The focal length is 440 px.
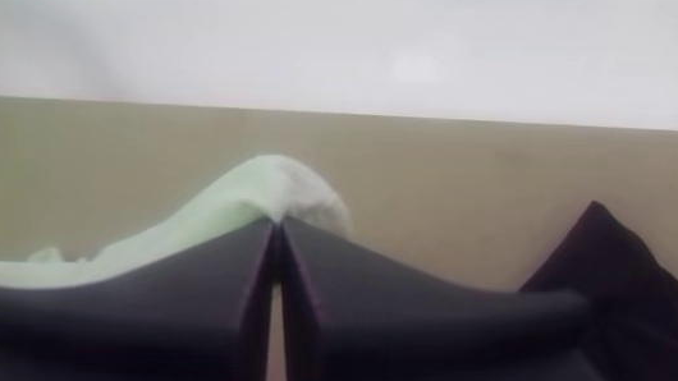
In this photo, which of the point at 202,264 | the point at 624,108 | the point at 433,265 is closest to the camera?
the point at 202,264

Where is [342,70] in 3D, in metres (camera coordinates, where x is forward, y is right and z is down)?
(0.563, 0.006, -0.156)

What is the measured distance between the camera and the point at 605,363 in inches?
10.39

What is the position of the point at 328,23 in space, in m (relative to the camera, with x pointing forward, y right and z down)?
(0.497, -0.010, -0.198)

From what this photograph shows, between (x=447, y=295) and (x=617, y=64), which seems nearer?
(x=447, y=295)

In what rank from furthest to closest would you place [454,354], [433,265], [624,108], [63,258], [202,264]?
[624,108] → [63,258] → [433,265] → [202,264] → [454,354]

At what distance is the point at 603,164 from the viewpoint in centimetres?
37.2

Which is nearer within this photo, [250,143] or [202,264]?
[202,264]

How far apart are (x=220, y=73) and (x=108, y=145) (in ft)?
0.68

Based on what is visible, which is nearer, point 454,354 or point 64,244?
point 454,354

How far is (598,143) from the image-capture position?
1.258 ft

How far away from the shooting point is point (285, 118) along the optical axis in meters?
0.47

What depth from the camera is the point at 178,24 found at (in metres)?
0.55

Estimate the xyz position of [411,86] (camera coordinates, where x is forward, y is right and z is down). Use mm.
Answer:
(556, 96, -133)

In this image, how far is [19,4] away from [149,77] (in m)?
0.29

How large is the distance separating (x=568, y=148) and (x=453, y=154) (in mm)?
119

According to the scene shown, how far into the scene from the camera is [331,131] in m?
0.45

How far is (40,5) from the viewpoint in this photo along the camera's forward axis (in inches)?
22.50

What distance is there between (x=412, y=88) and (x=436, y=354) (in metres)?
0.54

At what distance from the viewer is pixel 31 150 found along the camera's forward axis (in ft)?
1.75

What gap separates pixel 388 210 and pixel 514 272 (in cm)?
12.8

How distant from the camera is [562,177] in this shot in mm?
377

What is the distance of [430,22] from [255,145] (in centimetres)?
23.9
